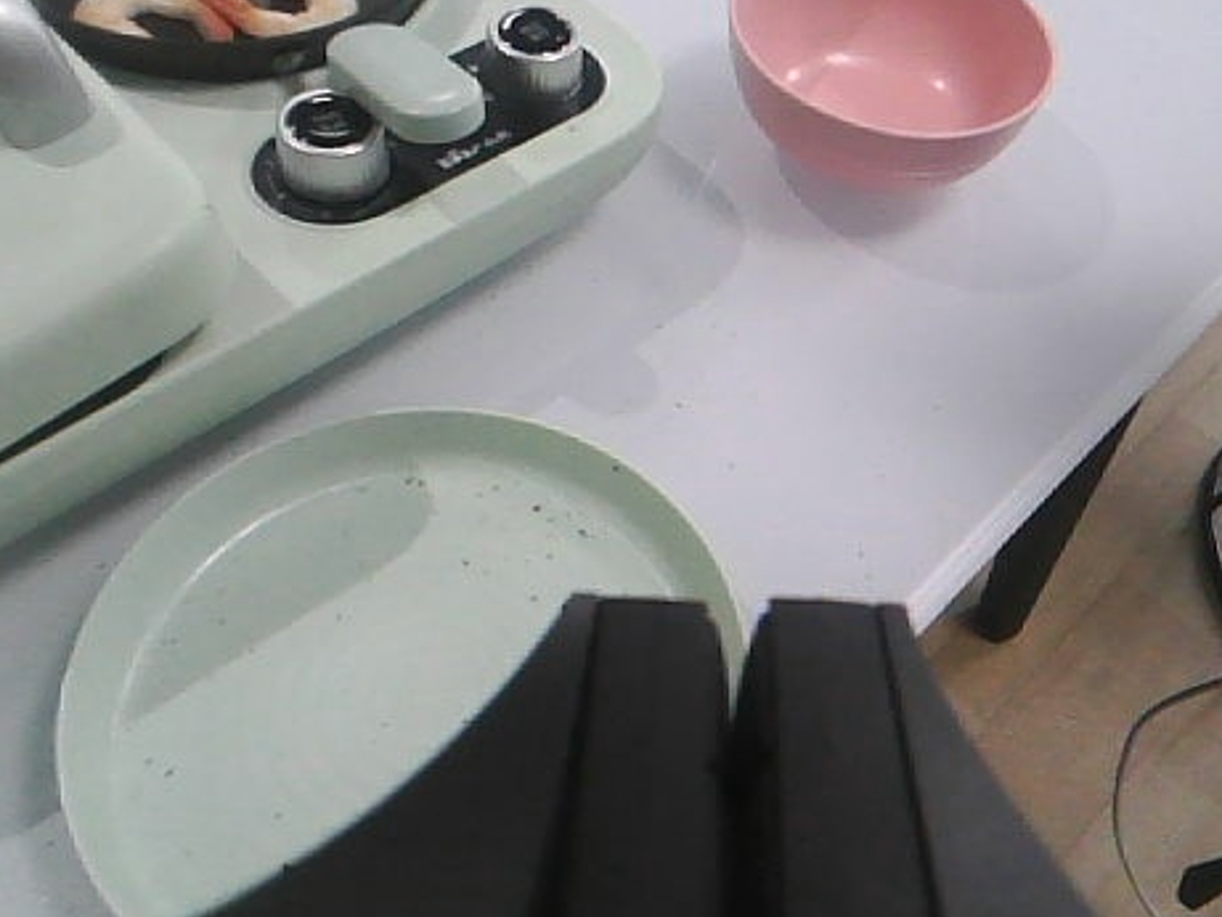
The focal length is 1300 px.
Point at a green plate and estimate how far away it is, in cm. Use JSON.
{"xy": [343, 616], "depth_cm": 39.2}
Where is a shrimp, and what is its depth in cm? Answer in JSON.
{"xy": [200, 14], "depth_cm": 46.8}
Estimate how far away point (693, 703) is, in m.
0.10
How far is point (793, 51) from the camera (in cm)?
56.1
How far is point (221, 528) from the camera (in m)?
0.40
